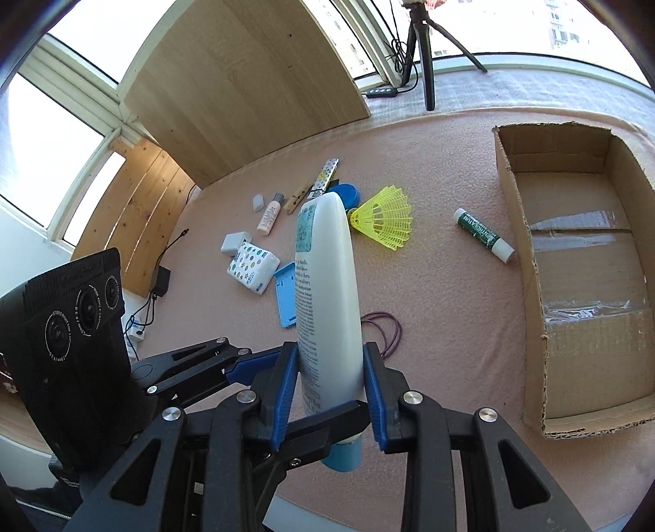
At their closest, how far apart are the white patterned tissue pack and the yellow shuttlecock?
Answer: 4.4 inches
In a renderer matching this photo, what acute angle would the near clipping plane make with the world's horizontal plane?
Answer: 41 deg
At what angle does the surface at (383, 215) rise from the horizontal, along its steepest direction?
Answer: 76 deg
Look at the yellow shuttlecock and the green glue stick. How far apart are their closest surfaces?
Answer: 1.9 inches
